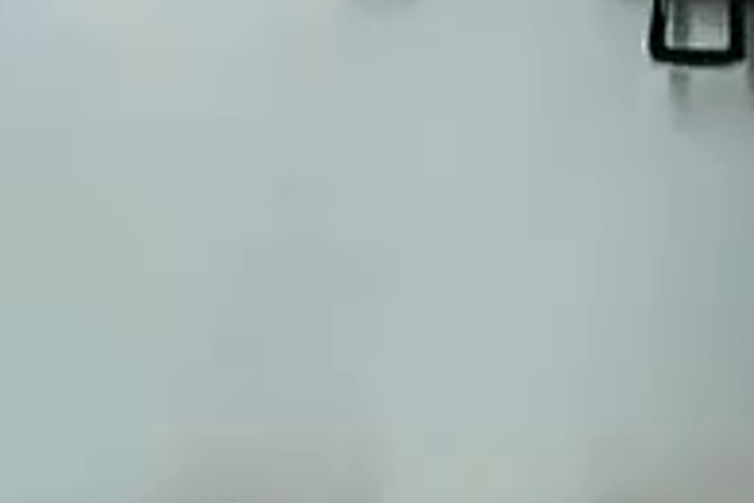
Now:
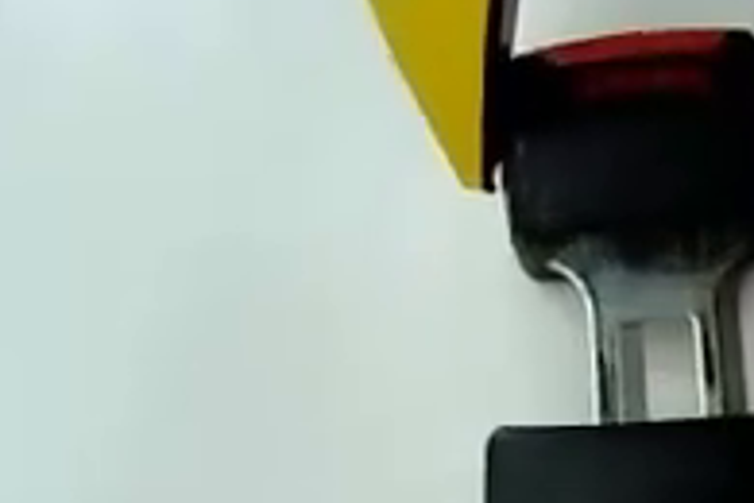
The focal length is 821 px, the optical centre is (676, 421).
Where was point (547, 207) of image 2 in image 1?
moved
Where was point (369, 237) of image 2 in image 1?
[97, 313]
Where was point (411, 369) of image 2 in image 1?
[103, 434]
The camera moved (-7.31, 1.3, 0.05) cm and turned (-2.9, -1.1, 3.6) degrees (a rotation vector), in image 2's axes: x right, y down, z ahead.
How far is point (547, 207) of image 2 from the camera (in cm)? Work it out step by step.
In image 1: it moved, so can't triangulate
Depth ≈ 13.8 cm
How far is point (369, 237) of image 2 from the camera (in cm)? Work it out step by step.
In image 1: (97, 313)
Lens distortion: too large to triangulate
Depth ≈ 16.1 cm
